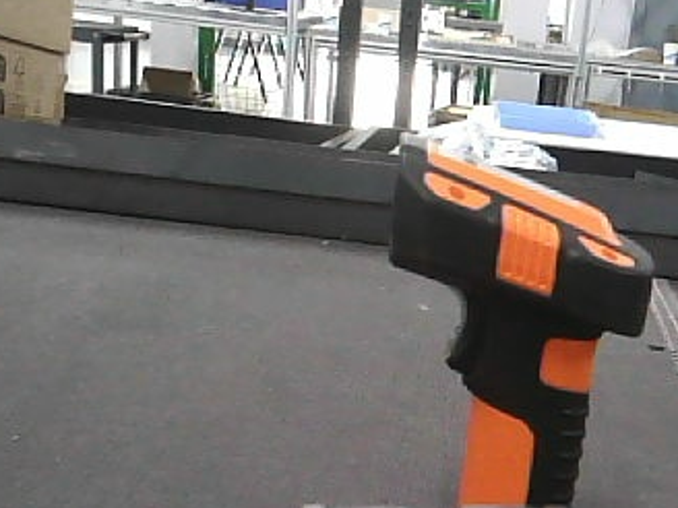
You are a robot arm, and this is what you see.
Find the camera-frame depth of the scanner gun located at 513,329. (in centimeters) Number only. 36
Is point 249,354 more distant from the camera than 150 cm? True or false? False
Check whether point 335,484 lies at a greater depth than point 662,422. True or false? False
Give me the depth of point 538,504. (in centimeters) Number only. 38
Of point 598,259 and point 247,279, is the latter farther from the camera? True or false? True
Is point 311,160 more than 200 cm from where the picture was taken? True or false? False
